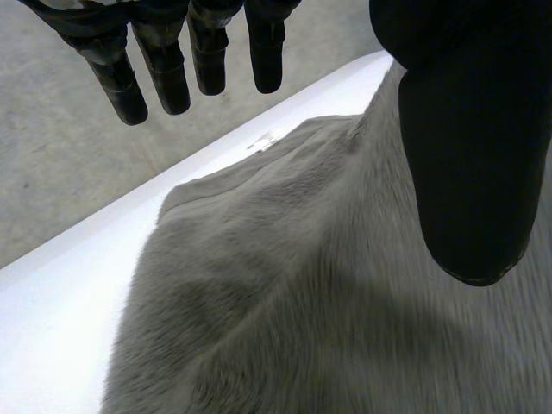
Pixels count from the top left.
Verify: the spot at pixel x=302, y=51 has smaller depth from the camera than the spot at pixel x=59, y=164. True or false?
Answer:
false
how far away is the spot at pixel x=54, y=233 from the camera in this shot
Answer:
61.3 centimeters
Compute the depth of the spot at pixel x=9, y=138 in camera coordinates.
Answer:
55.5 centimeters
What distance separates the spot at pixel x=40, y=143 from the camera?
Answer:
58.1 centimeters
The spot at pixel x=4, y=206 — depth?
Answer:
56.8 centimeters
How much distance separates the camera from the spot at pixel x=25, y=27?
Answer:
53.9 centimeters
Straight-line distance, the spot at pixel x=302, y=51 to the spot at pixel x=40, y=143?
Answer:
62.2 centimeters
